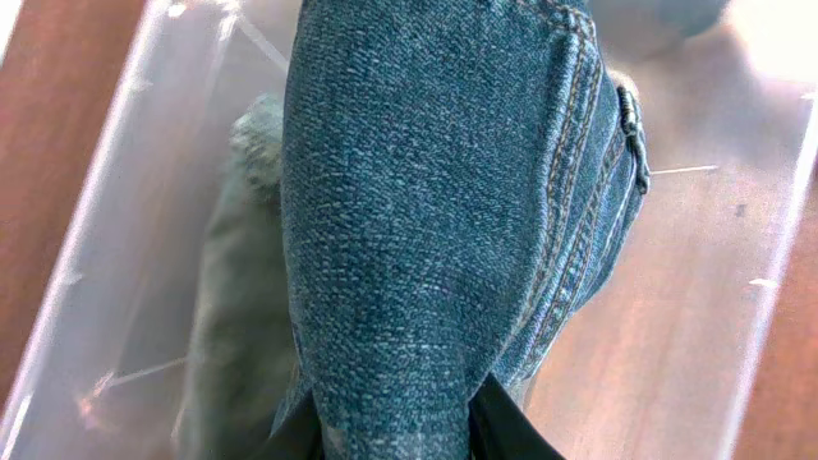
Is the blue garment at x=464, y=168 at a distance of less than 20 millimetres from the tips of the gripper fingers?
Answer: No.
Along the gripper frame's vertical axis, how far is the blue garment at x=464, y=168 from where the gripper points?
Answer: Up: 47 millimetres.
